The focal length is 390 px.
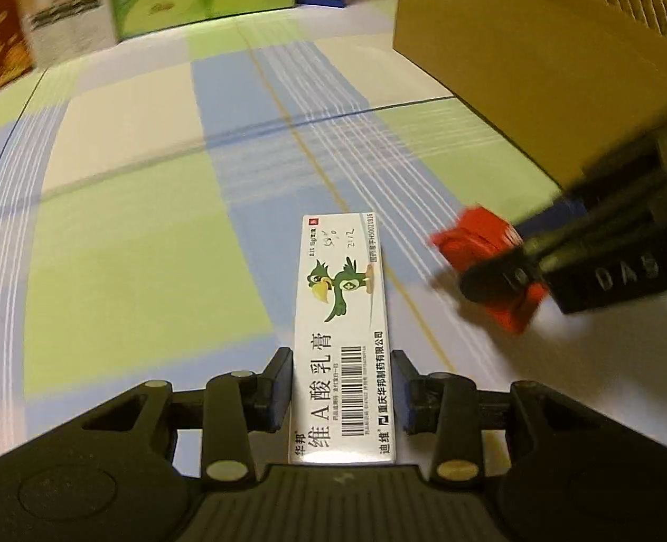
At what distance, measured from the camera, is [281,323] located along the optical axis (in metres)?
0.195

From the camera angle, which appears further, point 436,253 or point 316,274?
point 436,253

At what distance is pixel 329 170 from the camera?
0.268 metres

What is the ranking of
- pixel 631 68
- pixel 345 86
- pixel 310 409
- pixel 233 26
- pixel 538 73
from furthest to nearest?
pixel 233 26 → pixel 345 86 → pixel 538 73 → pixel 631 68 → pixel 310 409

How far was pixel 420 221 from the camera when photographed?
0.242 metres

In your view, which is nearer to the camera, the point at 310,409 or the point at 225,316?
the point at 310,409

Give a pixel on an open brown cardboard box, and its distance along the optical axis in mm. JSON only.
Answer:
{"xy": [525, 64], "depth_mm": 248}

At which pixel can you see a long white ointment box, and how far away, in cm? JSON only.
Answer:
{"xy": [340, 339], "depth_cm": 14.5}

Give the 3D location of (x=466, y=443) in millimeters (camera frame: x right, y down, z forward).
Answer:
(25, 33, 68)

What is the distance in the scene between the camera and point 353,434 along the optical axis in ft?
0.409

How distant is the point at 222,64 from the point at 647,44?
467 millimetres

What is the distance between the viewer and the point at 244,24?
0.443m

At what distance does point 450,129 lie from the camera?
0.309m

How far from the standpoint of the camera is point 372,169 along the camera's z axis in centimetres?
27.1

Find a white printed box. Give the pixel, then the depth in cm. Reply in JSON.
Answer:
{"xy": [68, 0], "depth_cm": 32.8}

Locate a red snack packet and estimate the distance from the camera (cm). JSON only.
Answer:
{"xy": [483, 254], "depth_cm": 16.9}

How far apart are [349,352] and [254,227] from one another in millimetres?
120

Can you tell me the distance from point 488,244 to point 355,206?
0.328 ft

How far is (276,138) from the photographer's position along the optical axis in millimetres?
288

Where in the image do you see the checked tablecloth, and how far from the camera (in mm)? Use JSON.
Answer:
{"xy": [129, 222], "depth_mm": 232}

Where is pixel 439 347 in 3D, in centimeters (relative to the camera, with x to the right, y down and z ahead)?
(5.2, 3.8, 18.9)

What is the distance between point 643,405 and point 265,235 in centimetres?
24.8
